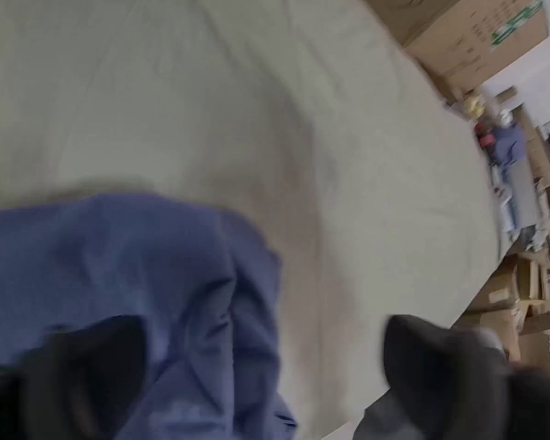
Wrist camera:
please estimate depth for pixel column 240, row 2 275 mm
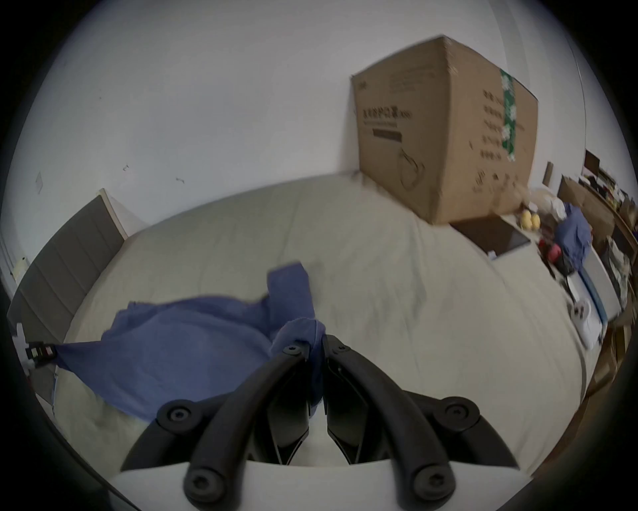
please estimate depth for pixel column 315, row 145 807 mm
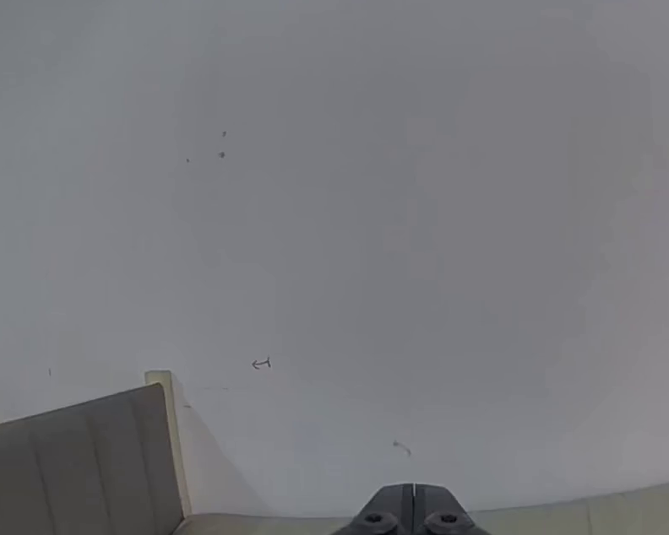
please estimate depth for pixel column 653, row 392 967 mm
